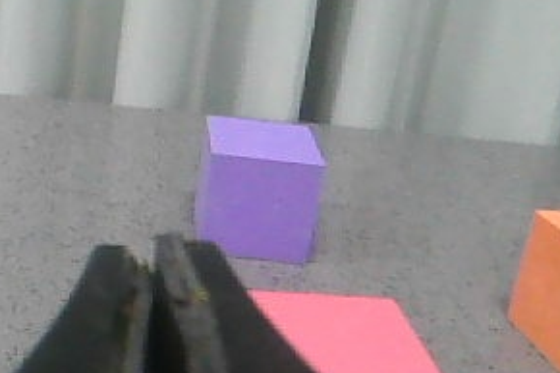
(1) Ignore everything else; how wide is the purple block located at <263, 184>?
Solution: Measured across, the purple block located at <263, 184> comes to 6.4 centimeters.
(2) How far does the camera sit from the pinkish-red block located at <362, 354>?
Solution: The pinkish-red block located at <362, 354> lies at roughly 32.6 centimeters from the camera.
(3) If you measured straight from the purple block located at <263, 184> to the pinkish-red block located at <362, 354> with a ruler, what would you get?
Solution: From the purple block located at <263, 184> to the pinkish-red block located at <362, 354> it is 17.9 centimeters.
